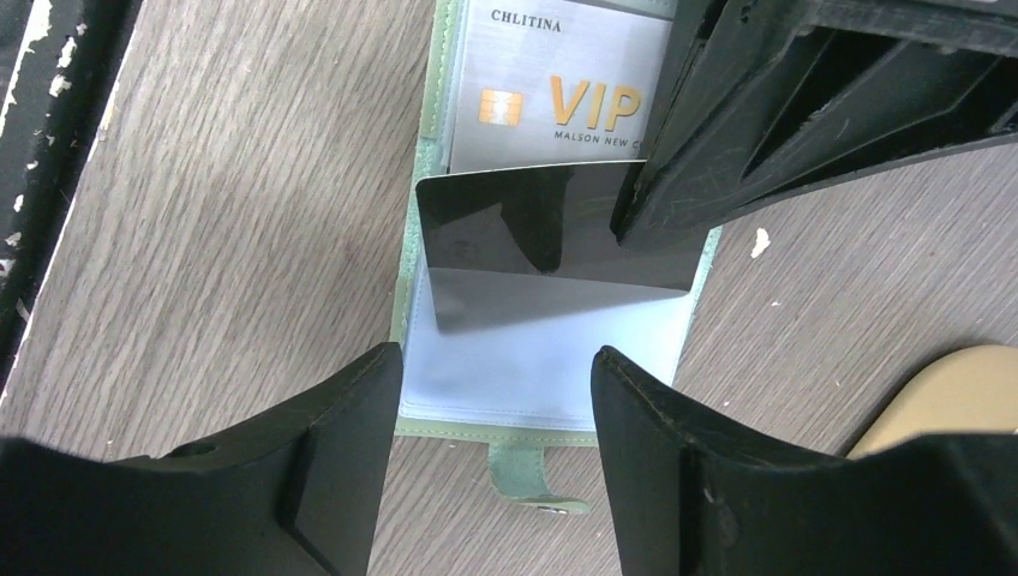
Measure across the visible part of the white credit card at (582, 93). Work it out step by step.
Physical size ≈ 5.3 cm
Opposite edges: (459, 81), (650, 101)
Size in pixels = √((650 − 459)² + (101 − 81)²) = 192 px
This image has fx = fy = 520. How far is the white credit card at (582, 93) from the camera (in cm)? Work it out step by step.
Distance = focal length × physical size / size in pixels = 520 × 5.3 / 192 = 14.4 cm
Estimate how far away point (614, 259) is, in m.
0.16
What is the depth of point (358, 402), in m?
0.11
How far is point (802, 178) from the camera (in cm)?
13.0
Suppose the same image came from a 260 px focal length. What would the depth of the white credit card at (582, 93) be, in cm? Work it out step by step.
Distance = focal length × physical size / size in pixels = 260 × 5.3 / 192 = 7.2 cm
